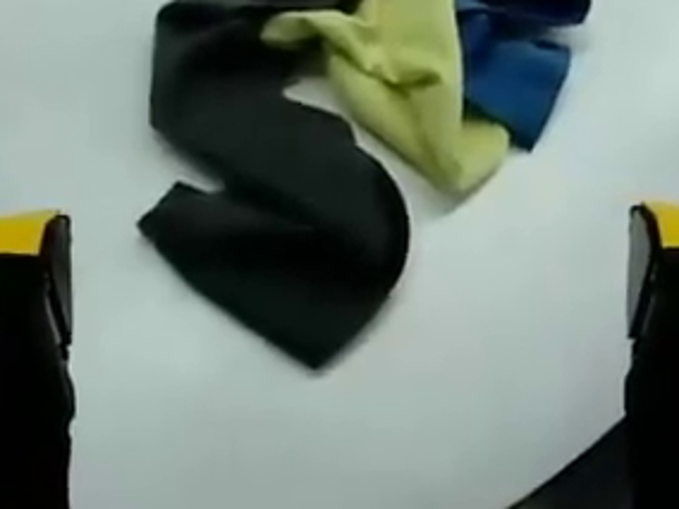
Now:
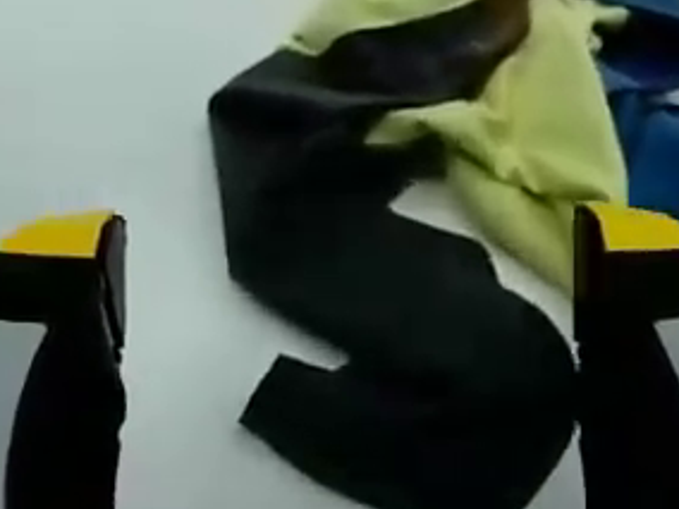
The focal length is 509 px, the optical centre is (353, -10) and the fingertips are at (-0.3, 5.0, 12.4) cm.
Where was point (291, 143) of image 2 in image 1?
[204, 31]
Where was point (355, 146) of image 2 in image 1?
[254, 40]
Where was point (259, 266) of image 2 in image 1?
[171, 114]
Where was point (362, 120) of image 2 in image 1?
[259, 18]
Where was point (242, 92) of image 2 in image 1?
[179, 3]
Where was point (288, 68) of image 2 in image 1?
out of view
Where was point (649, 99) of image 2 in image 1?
[514, 29]
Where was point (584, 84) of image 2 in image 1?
[438, 4]
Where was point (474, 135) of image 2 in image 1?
[347, 37]
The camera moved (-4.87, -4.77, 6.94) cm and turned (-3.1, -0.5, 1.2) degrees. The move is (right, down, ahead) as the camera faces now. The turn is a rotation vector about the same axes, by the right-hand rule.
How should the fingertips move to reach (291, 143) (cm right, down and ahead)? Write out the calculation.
Match in image 1: (204, 31)
Lens distortion: small
Without the rotation = (204, 31) rotated by (3.1, 0.5, -1.2) degrees = (210, 6)
Parallax in y = 6 - 143 = -137 px
Pixels from centre = 6 - (-10) = 16 px
Depth = (focal length * move down - pixels from centre * move ahead) / parallax = (509 * (-4.77) - 16 * 6.94) / (-137) = (-2427.93 - 111.04) / (-137) = -2538.97 / (-137) = 18.5 cm
Right of the camera: about -2.3 cm
Down from the camera: about 5.8 cm
From the fingertips = (right, down, depth) - fingertips = (-2.3, 5.8, 18.5) - (-0.3, 5.0, 12.4) = (-2.0, 0.8, 6.1) cm
Between the fingers? no
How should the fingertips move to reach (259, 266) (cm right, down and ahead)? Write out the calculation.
Match in image 1: (171, 114)
Lens distortion: too large to triangulate
Depth by eye: about 15.4 cm
Right of the camera: about -3.2 cm
Down from the camera: about 9.5 cm
From the fingertips = (right, down, depth) - fingertips = (-3.2, 9.5, 15.4) - (-0.3, 5.0, 12.4) = (-2.9, 4.5, 3.0) cm
Between the fingers? no
